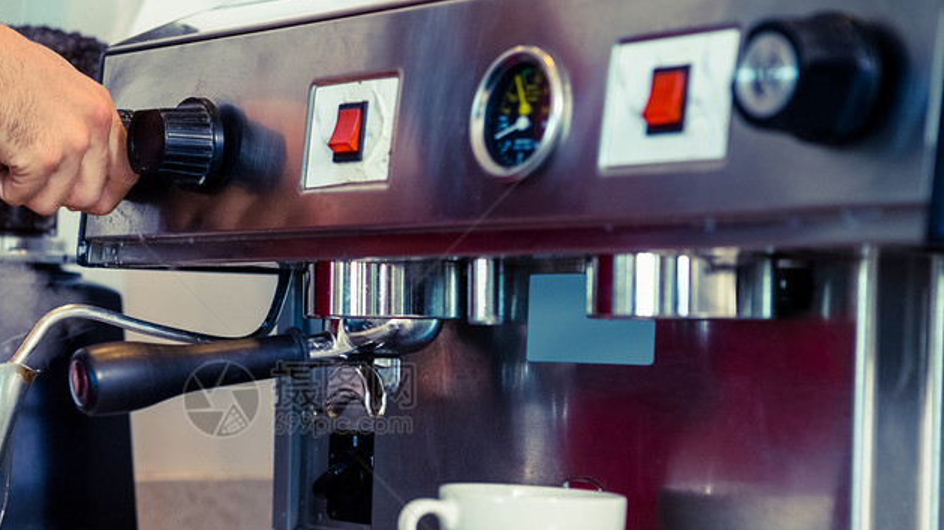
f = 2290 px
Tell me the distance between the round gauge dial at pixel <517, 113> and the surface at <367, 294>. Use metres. 0.161 m
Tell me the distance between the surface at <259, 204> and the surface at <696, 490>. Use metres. 0.272 m
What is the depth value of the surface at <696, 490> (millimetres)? 1111 mm
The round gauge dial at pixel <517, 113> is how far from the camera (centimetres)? 107.3 cm
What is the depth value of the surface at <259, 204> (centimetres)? 119.7 cm
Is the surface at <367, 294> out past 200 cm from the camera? no
